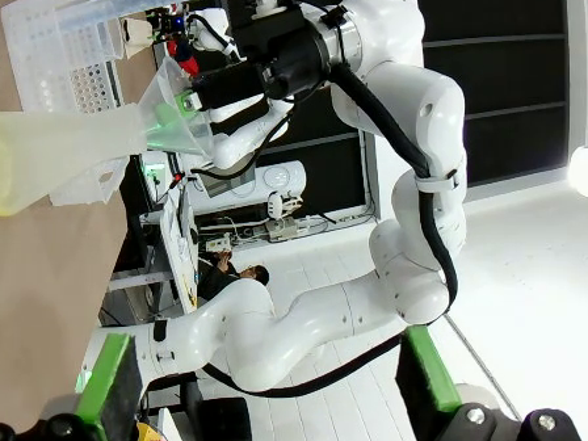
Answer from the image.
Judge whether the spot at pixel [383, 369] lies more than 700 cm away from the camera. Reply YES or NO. NO
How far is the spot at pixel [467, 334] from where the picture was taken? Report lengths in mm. 3769 mm
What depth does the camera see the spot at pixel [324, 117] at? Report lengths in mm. 4841 mm
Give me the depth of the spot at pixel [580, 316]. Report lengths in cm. 361.8 cm
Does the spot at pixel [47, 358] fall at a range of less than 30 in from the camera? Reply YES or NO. YES
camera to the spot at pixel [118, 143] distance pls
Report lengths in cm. 40.8 cm
